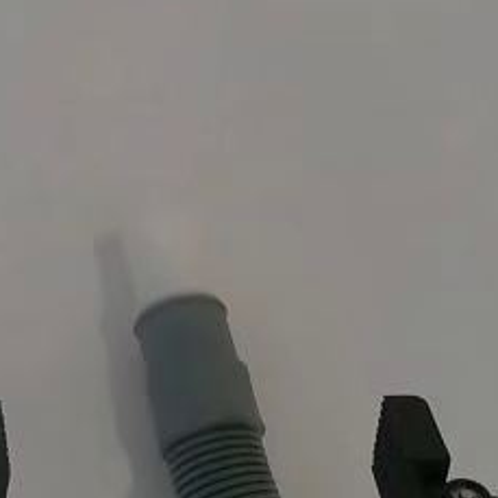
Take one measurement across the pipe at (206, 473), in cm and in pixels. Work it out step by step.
Real span ≈ 2.2 cm
Edge pixels: (173, 486), (264, 451)
Span in the image = √((264 − 173)² + (486 − 451)²) = 97 px
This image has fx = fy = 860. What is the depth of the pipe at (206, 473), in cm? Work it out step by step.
Distance from the camera = focal length × real span ÷ span in the image = 860 × 2.2 ÷ 97 = 19.5 cm
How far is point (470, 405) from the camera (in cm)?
22.1
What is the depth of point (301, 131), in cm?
25.4
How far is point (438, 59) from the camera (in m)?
0.27
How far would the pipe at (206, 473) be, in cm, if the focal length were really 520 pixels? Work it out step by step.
Distance from the camera = focal length × real span ÷ span in the image = 520 × 2.2 ÷ 97 = 11.8 cm
